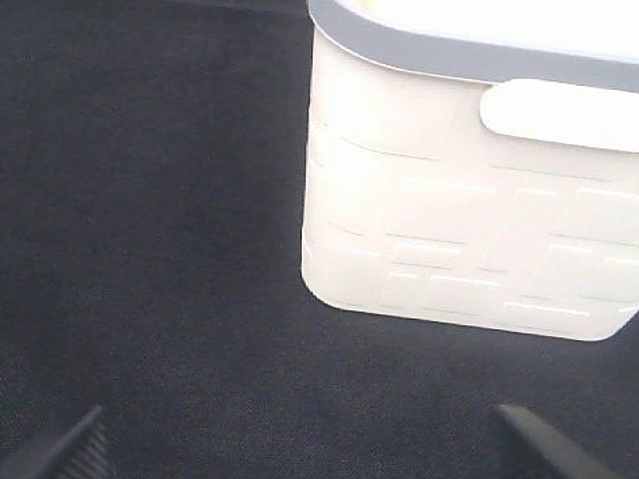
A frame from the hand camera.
Would the hand remain short of the white bin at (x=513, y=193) following a 20 inches forward move along its axis?
(1) Yes
(2) No
=> 2
What side-to-side motion aligns the claw with the white bin?
(1) left 4.4 inches
(2) right 4.4 inches
=> 2
